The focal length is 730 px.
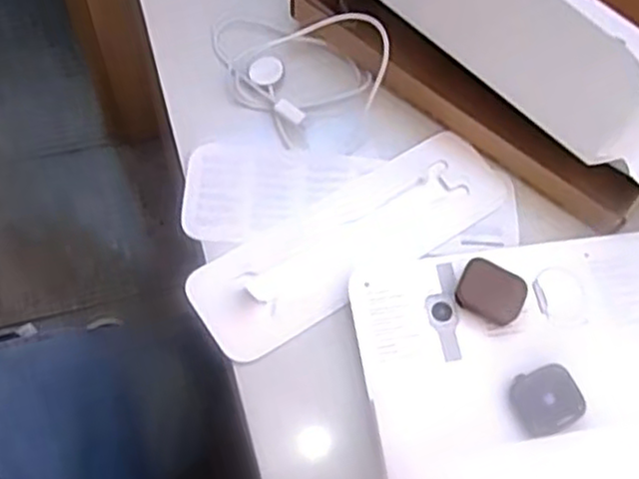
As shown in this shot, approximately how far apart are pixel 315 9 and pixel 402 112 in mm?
97

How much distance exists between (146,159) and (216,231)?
0.89 m

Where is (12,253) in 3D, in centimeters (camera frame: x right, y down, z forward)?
(-50.6, 2.4, 122.4)

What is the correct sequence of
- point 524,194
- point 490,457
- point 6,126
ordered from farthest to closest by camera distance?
point 6,126
point 524,194
point 490,457

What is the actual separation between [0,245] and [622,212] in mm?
1046

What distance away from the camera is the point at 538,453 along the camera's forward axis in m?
0.41

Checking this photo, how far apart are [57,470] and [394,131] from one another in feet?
1.12

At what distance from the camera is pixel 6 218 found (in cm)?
124.2

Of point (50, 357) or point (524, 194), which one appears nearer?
point (524, 194)

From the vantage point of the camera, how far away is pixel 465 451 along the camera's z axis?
1.338 feet

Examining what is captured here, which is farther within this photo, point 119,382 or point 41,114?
point 41,114

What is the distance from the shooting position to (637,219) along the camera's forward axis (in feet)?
1.57

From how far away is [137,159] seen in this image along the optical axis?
1.32 meters

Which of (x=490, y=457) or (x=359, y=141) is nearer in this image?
(x=490, y=457)

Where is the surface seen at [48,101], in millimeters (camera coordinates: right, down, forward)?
(-510, -261, 1394)

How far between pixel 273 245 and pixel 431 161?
12.8cm

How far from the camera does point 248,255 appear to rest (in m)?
0.47

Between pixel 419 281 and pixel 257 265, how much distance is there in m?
0.10

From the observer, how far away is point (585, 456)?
403 millimetres

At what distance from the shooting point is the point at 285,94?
0.52m

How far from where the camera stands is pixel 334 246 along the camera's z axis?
0.47 meters

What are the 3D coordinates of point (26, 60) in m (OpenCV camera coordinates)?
(-0.548, -0.335, 1.387)

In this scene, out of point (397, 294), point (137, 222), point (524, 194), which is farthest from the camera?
point (137, 222)
